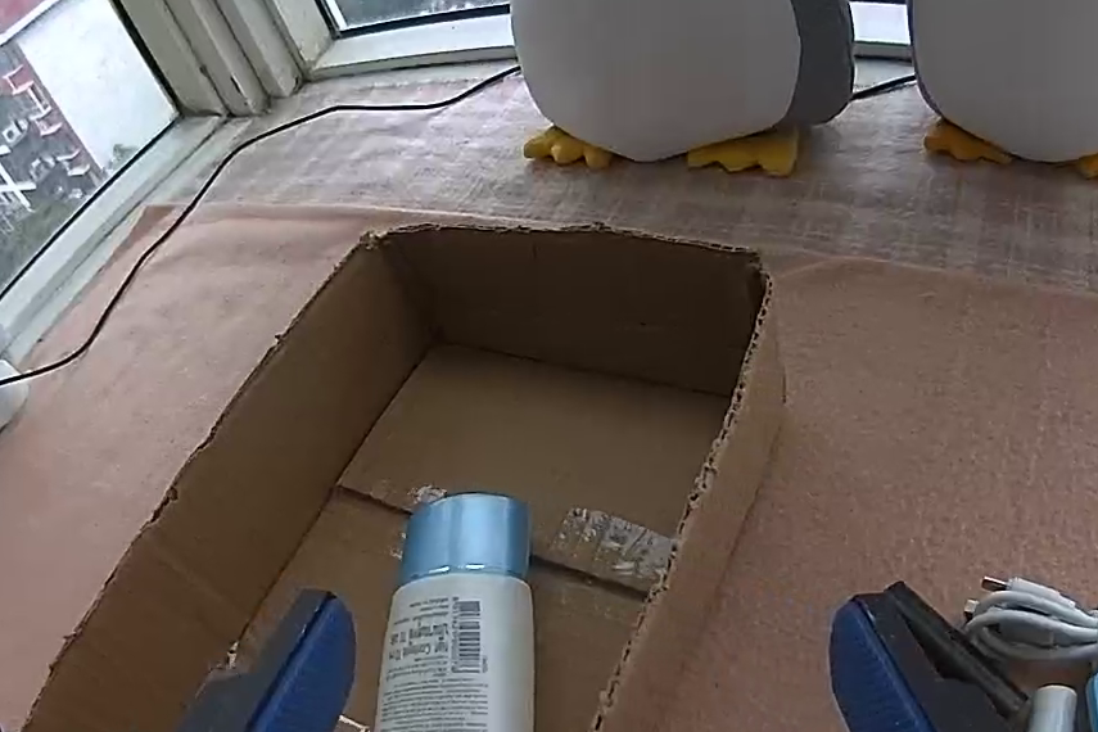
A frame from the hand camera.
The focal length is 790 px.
Next: overall length of the light blue cap @ (468, 531).
(1) 4.0 centimeters
(2) 1.9 centimeters
(3) 2.8 centimeters

(1)

Is the box @ (588, 374) nearer the camera than the light blue cap @ (468, 531), or is it the reverse?
(1) the light blue cap
(2) the box

(1)

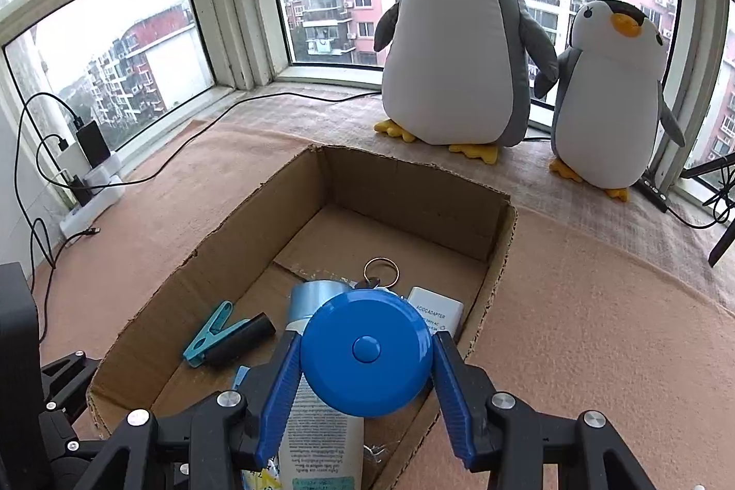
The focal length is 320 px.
Is the blue round tape measure @ (364, 346) nearer the camera than the cardboard box @ (336, 208), or is it the reverse?
(1) the cardboard box
(2) the blue round tape measure

(2)

